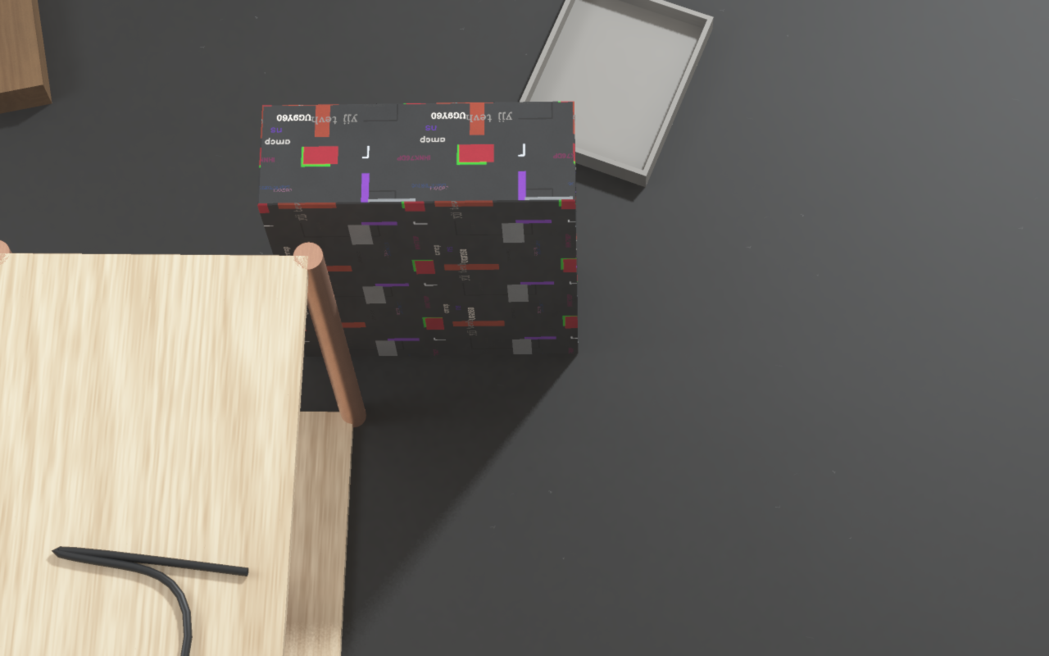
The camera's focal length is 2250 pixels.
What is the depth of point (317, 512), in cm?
133.5
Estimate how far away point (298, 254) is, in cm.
114.6
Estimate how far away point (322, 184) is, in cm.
118.3
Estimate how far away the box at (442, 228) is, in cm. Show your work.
Actual span ~ 16.7 cm
Edges: (266, 231), (576, 227)
Apparent span = sqrt((576 - 266)**2 + (231 - 227)**2) = 310 px
Depth = focal length * actual span / apparent span = 2250 * 16.7 / 310 = 121.2 cm
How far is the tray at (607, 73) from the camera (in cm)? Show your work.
Actual span ~ 9.6 cm
Edges: (544, 47), (679, 104)
Apparent span = sqrt((679 - 544)**2 + (104 - 47)**2) = 147 px
Depth = focal length * actual span / apparent span = 2250 * 9.6 / 147 = 146.9 cm
